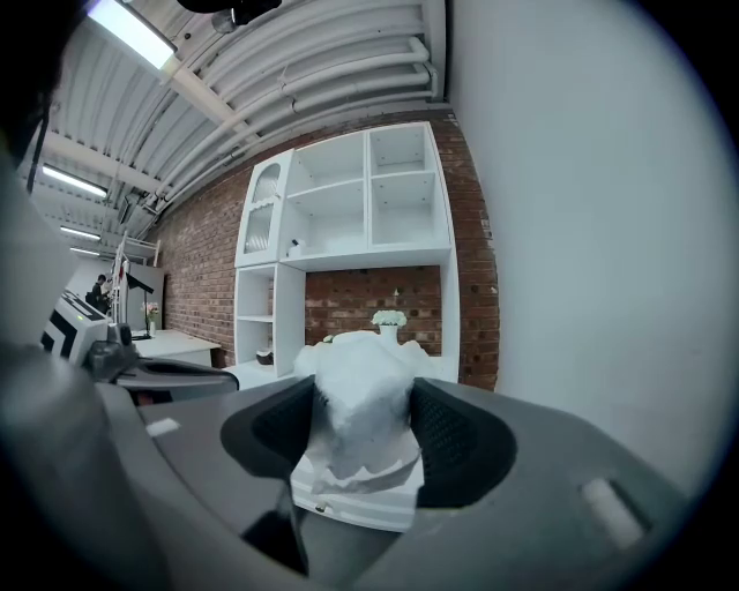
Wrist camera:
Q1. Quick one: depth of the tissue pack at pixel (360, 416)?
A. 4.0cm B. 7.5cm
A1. B.

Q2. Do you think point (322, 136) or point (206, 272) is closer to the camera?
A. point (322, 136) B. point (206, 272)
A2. A.

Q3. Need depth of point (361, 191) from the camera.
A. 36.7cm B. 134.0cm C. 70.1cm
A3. C.

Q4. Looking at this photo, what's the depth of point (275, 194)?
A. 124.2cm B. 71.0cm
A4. B.

